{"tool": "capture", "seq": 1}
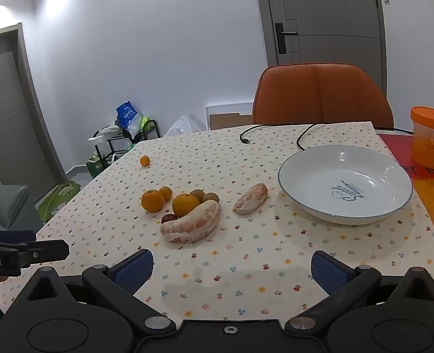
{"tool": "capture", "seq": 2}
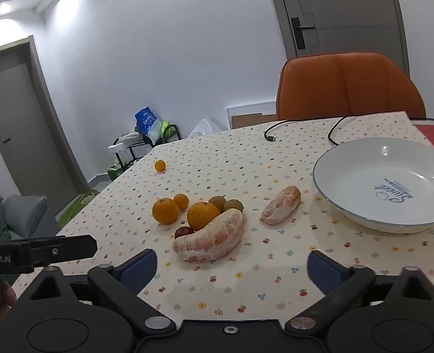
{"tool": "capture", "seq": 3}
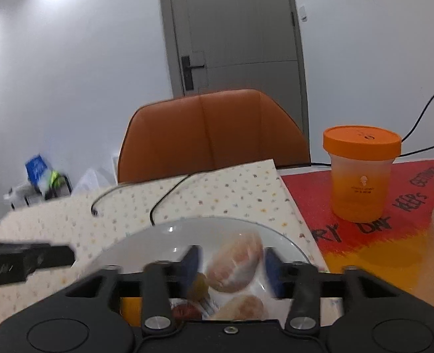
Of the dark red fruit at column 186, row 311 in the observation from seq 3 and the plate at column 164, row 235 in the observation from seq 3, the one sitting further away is the plate.
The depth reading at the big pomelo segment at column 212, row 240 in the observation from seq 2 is 0.8 ft.
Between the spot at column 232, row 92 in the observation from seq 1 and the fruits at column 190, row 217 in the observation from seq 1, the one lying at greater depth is the spot at column 232, row 92 in the observation from seq 1.
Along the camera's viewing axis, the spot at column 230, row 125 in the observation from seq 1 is 5.9 ft out.
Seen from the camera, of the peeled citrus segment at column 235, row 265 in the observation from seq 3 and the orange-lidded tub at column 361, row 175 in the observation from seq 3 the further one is the orange-lidded tub.
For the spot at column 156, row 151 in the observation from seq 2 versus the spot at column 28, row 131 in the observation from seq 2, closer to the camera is the spot at column 156, row 151 in the observation from seq 2.
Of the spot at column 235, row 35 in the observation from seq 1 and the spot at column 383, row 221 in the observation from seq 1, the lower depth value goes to the spot at column 383, row 221 in the observation from seq 1.
